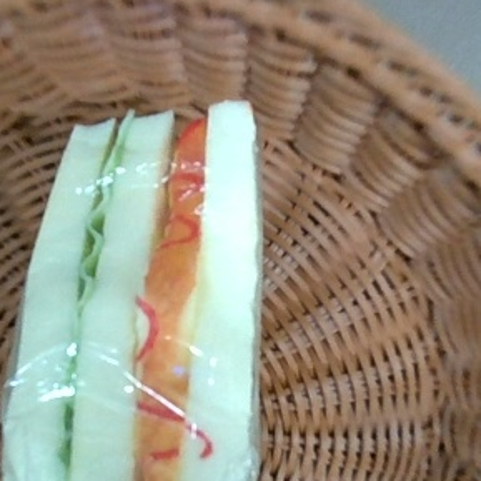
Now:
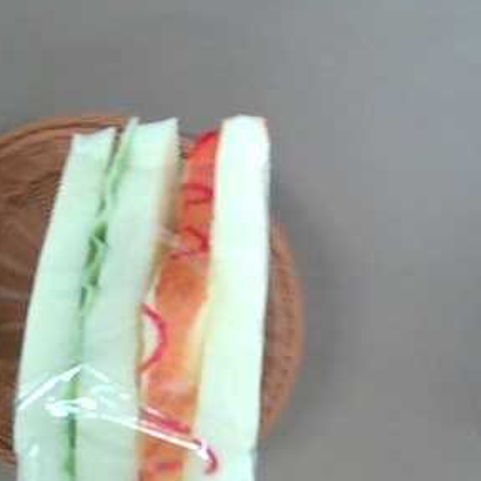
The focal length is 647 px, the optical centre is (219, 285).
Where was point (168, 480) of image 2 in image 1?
moved
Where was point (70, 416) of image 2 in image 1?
moved
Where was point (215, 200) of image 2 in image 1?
moved
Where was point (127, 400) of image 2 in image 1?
moved
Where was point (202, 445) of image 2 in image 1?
moved
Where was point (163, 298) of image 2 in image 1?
moved
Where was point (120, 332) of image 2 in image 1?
moved
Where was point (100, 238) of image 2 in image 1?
moved
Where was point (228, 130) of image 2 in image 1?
moved
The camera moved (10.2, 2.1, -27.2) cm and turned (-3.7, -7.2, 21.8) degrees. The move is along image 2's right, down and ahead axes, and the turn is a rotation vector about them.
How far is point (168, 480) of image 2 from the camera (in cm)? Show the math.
Same point in image 1: it moved, so can't triangulate
Estimated depth ≈ 11.5 cm
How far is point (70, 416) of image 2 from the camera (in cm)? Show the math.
Same point in image 1: it moved, so can't triangulate
Estimated depth ≈ 12.0 cm
